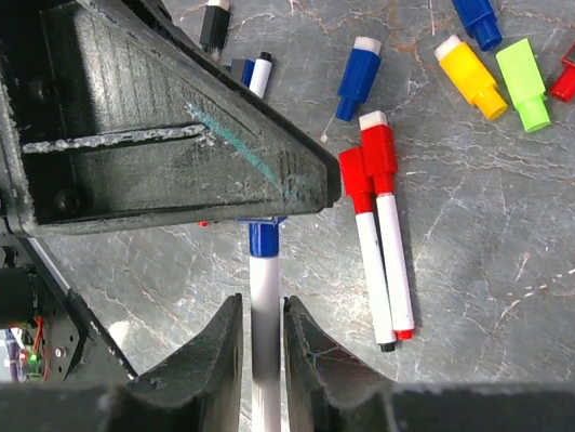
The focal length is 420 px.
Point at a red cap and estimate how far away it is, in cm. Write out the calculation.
Location: (358, 184)
Opposite edges: (349, 150), (364, 213)
Size in pixels = √((364 - 349)² + (213 - 150)²) = 65 px
True size ≈ 3.3 cm
Distance from the camera = focal length · true size / size in pixels = 420 · 3.3 / 65 = 21.3 cm
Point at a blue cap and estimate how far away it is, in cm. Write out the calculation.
Location: (365, 62)
Opposite edges: (344, 74), (372, 85)
Size in pixels = √((372 - 344)² + (85 - 74)²) = 30 px
True size ≈ 1.6 cm
Distance from the camera = focal length · true size / size in pixels = 420 · 1.6 / 30 = 22.4 cm
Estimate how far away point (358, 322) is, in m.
0.228
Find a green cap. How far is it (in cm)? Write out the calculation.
Location: (521, 75)
Opposite edges: (511, 46), (540, 127)
Size in pixels = √((540 - 511)² + (127 - 46)²) = 86 px
True size ≈ 3.5 cm
Distance from the camera = focal length · true size / size in pixels = 420 · 3.5 / 86 = 17.1 cm
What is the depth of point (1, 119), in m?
0.106
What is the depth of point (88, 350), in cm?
39.0
